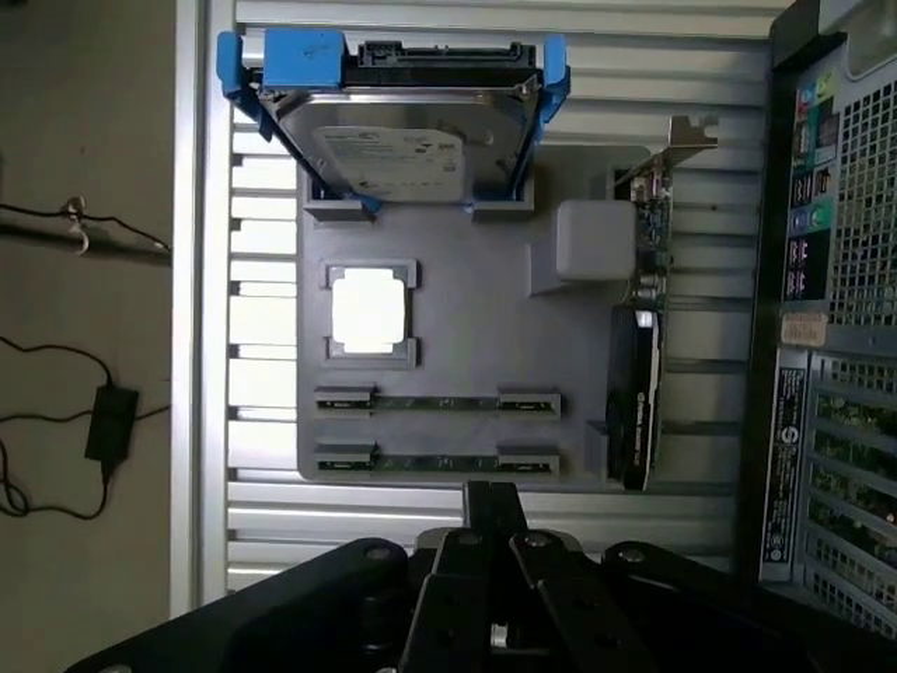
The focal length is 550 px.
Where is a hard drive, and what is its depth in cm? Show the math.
Pixel: (390, 122)
Endpoints: (249, 115), (544, 125)
Apparent span = √((544 - 249)² + (125 - 115)²) = 295 px
Actual span ≈ 11.1 cm
Depth = focal length · actual span / apparent span = 550 · 11.1 / 295 = 20.7 cm
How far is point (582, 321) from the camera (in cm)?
33.6
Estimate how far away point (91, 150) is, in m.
1.23
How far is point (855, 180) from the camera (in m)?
0.27
